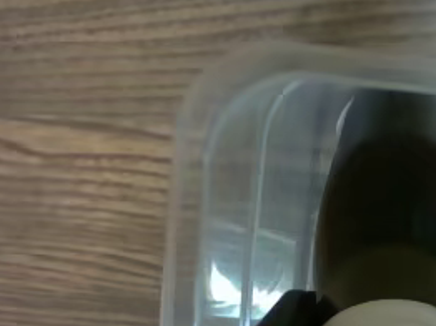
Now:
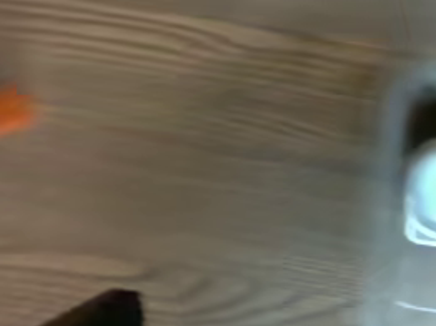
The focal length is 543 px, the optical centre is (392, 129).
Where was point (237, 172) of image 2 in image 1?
out of view
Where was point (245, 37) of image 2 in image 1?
[37, 137]
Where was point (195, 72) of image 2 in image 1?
out of view
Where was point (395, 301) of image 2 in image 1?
out of view
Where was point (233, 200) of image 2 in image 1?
out of view
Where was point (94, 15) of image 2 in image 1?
out of view
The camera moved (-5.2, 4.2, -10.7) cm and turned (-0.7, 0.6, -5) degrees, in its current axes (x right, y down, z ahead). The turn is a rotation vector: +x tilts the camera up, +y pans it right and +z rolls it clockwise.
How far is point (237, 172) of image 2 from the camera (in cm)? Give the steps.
Match in image 1: out of view, so can't triangulate
Depth by eye ≈ 32.7 cm
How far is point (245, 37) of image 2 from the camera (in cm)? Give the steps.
Match in image 1: (37, 137)
Lens distortion: small
Corrected for the turn = (37, 137) rotated by (0.7, -0.6, 5) degrees = (30, 99)
Disparity in x = 30 − 245 = -215 px
Pixels from centre = 30 − 392 = -362 px
Depth = (focal length × move right − pixels from centre × move ahead) / disparity = (543 × (-5.2) − (-362) × (-10.7)) / (-215) = (-2823.6 − 3873.4) / (-215) = -6697 / (-215) = 31.1 cm
